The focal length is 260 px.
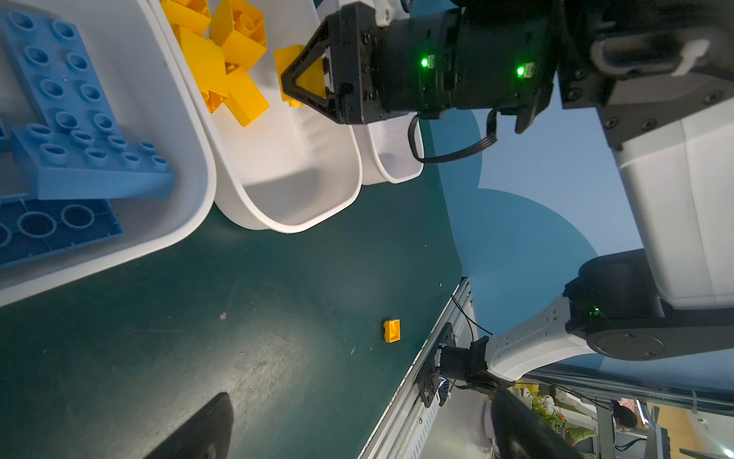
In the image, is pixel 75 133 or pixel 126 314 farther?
pixel 126 314

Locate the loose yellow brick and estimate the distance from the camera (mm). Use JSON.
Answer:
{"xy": [392, 330], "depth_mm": 423}

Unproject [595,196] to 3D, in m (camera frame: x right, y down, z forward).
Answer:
(0.504, -0.103, 0.555)

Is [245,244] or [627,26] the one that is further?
[245,244]

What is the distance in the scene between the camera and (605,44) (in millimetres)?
120

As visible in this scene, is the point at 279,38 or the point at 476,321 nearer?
the point at 279,38

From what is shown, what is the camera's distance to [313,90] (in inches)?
8.35

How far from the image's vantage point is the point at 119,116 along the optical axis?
0.596 feet

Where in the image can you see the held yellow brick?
(283, 57)

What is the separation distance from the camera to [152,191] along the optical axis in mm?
171

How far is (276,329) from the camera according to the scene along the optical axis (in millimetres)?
270

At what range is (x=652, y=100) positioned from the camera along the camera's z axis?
122 millimetres

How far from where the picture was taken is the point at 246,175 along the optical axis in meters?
0.249

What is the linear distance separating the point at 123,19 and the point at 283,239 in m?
0.184

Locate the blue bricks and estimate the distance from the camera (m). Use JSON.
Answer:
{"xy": [80, 119], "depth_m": 0.153}

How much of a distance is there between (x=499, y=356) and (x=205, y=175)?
1.530 ft

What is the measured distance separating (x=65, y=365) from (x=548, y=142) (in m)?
0.766

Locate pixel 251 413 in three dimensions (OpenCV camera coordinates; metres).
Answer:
(-0.104, 0.146, 0.243)

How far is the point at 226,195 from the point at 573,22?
22.6 cm

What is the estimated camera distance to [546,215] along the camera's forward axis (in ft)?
2.006

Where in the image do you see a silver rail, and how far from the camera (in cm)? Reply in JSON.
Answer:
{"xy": [416, 377], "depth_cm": 49.0}
